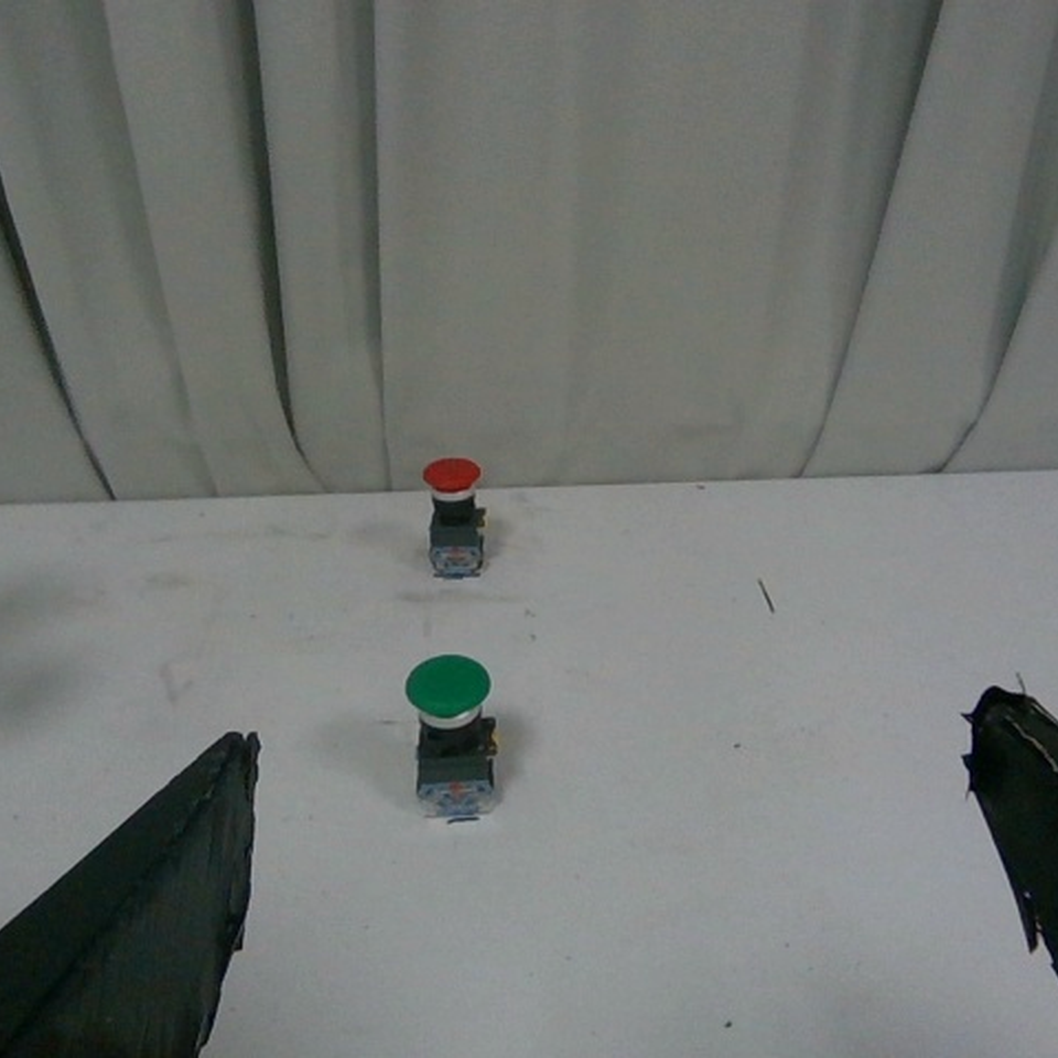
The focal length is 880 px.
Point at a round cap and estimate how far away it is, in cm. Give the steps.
Pixel: (446, 684)
Endpoints: (406, 691), (488, 691)
Size in the image = 488 - 406 = 82 px
Physical size ≈ 3.6 cm
Depth = focal length * physical size / size in the image = 880 * 3.6 / 82 = 38.6 cm
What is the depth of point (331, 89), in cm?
52.7
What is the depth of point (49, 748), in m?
0.476
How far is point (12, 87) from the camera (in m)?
0.522
